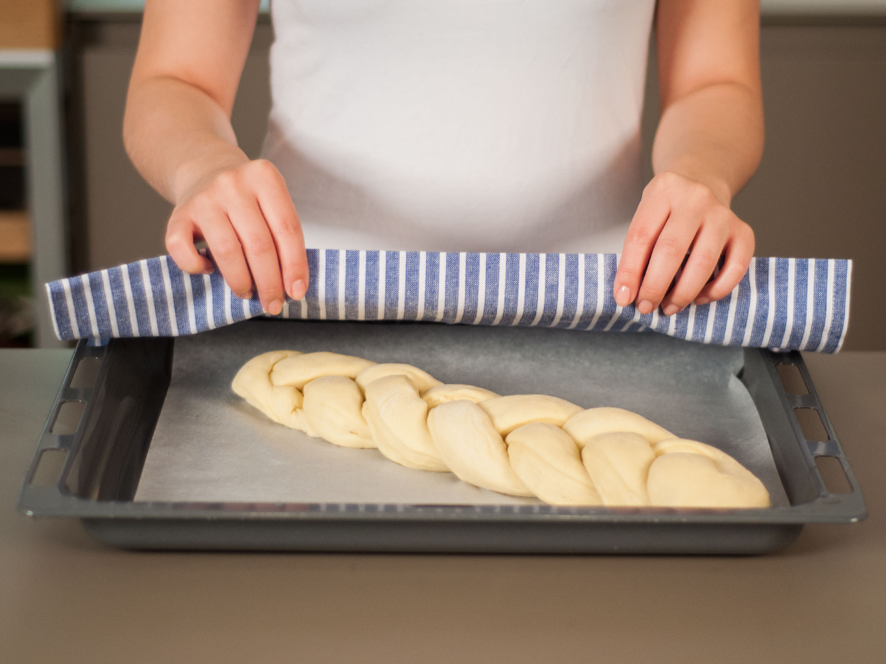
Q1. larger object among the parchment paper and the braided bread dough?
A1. parchment paper

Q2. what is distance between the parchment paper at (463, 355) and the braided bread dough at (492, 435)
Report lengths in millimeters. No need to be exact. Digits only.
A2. 122

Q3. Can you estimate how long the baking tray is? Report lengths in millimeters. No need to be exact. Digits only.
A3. 402

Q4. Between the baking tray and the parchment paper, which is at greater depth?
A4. parchment paper

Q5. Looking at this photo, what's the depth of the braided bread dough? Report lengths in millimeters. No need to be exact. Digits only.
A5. 702

